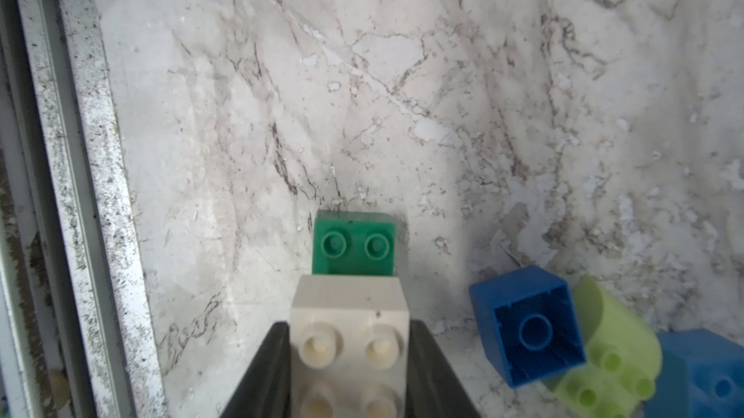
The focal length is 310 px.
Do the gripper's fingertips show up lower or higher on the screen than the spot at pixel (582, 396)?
Higher
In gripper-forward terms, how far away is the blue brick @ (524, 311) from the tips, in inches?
1.0 in
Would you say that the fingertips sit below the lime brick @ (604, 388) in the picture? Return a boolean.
False
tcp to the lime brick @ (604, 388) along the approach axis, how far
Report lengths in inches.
0.4 in
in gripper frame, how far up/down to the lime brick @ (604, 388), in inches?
Down: 1.6 in
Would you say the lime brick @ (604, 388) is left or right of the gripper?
Right
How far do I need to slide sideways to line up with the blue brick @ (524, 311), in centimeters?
Right: 7.2 cm
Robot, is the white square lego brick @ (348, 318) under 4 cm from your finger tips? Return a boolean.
True
